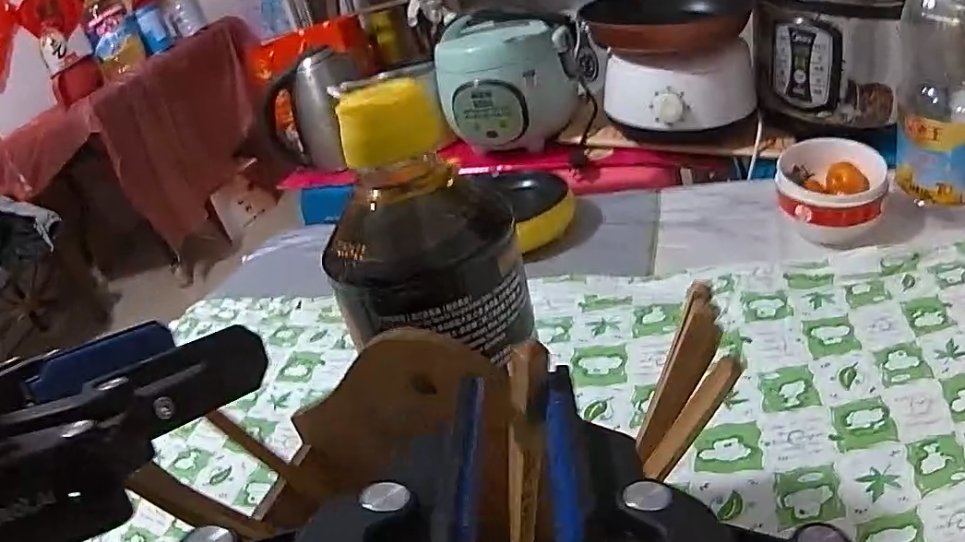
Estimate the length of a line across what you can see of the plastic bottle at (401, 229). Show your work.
Actual size ~ 6.8 cm
Edge pixels: (327, 245), (510, 208)
Apparent size = sqrt((510 - 327)**2 + (245 - 208)**2) = 187 px
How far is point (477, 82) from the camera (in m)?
0.796
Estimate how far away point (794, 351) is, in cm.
38.4
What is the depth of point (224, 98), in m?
1.826
